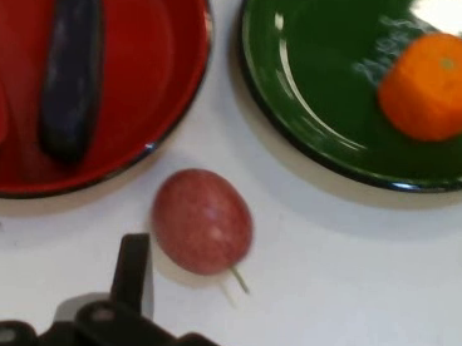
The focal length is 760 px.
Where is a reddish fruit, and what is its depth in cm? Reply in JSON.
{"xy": [202, 222], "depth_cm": 43.6}
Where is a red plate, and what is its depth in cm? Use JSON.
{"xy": [151, 8], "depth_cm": 55.9}
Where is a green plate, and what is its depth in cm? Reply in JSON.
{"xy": [314, 72], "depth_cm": 53.2}
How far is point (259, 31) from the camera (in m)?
0.527
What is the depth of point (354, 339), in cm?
45.6
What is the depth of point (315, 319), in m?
0.463
